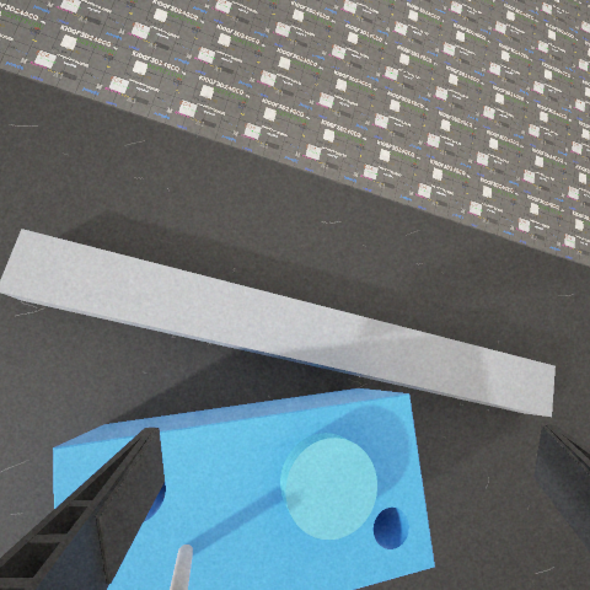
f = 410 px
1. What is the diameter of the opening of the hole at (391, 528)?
1.4 centimeters
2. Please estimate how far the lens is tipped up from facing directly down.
15°
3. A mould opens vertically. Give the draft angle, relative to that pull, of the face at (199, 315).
90°
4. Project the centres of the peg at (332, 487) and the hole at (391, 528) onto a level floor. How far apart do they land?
3.2 centimeters
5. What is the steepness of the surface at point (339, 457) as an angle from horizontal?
0°
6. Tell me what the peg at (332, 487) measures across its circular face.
3.2 centimeters
